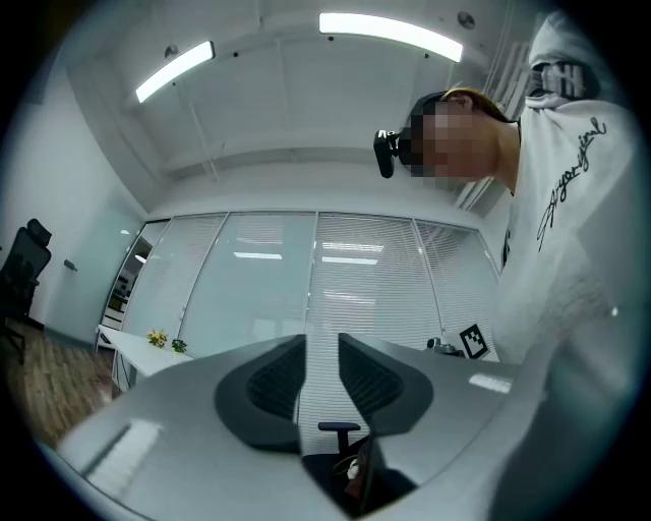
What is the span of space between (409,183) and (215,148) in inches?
116.71

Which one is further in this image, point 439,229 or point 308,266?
point 439,229

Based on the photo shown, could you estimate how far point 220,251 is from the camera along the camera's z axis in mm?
1354

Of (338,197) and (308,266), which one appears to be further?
(338,197)

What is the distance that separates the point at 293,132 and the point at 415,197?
1836 millimetres

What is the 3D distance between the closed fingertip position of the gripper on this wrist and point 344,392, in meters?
1.054

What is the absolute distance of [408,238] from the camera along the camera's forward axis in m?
1.426

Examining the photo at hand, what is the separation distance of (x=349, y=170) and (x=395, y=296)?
6.023 feet

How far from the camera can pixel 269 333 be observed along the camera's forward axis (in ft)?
3.281

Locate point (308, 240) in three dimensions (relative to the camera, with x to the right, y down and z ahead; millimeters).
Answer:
(-155, -165, 1408)

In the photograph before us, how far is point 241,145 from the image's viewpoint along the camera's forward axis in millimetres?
1766

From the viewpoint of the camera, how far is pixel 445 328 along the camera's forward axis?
958mm

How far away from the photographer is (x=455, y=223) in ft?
5.044

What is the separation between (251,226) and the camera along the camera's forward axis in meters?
1.513

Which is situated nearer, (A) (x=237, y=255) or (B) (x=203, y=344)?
(B) (x=203, y=344)

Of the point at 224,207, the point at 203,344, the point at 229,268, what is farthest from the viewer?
the point at 224,207

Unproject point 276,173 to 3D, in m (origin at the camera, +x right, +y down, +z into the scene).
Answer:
(-0.717, -1.240, 2.012)

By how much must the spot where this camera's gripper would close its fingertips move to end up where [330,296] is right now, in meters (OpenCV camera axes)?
(0.027, 0.236, 1.027)

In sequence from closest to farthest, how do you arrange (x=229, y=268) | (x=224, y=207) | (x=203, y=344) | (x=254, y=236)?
1. (x=203, y=344)
2. (x=229, y=268)
3. (x=254, y=236)
4. (x=224, y=207)

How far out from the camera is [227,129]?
1.574 metres

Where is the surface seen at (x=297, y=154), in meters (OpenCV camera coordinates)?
(-0.428, -1.603, 2.070)

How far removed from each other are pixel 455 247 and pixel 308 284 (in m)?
1.561

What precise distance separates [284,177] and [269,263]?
133.7cm

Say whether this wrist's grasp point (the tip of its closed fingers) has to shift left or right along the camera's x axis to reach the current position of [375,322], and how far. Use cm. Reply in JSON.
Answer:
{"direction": "right", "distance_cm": 35.5}

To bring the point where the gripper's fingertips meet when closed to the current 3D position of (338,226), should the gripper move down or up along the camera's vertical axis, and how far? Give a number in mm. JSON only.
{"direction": "up", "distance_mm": 373}

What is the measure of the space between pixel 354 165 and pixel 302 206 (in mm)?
1211

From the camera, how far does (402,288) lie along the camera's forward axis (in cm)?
115.8
